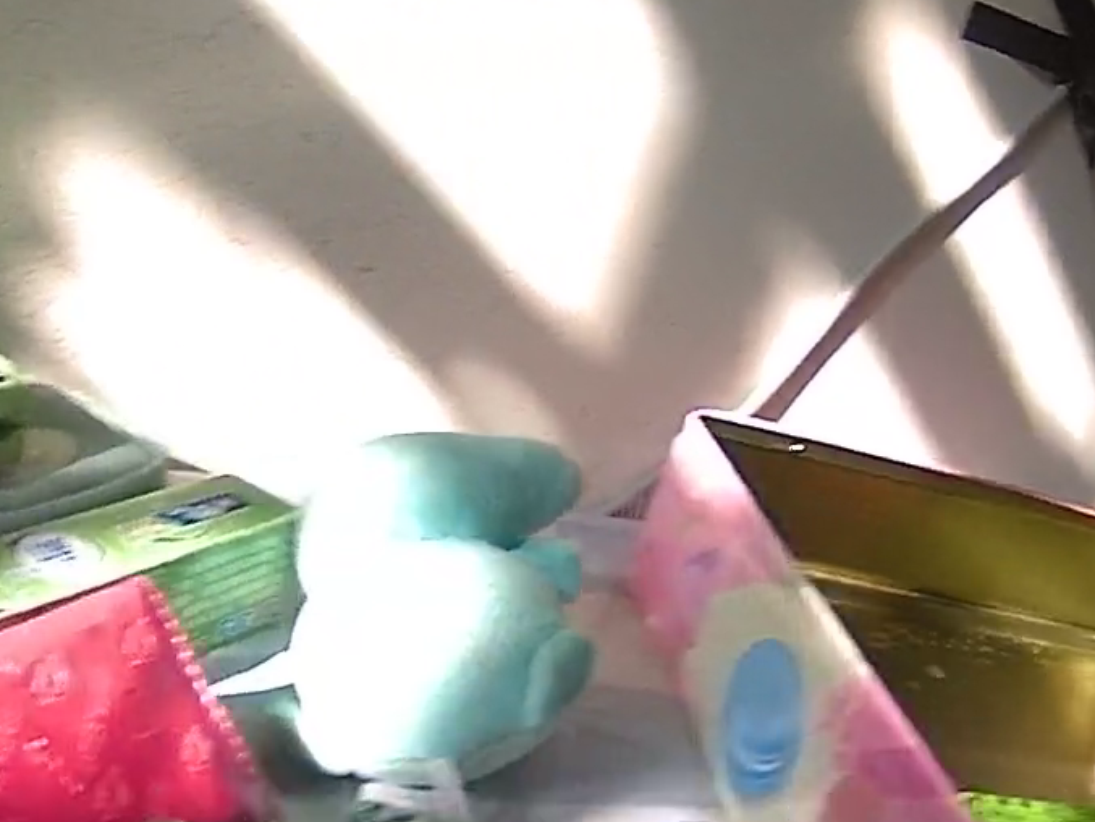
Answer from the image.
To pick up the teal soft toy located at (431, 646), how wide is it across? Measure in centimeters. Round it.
Just about 7 cm.
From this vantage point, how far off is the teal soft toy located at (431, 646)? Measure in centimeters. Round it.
The depth is 28 cm.
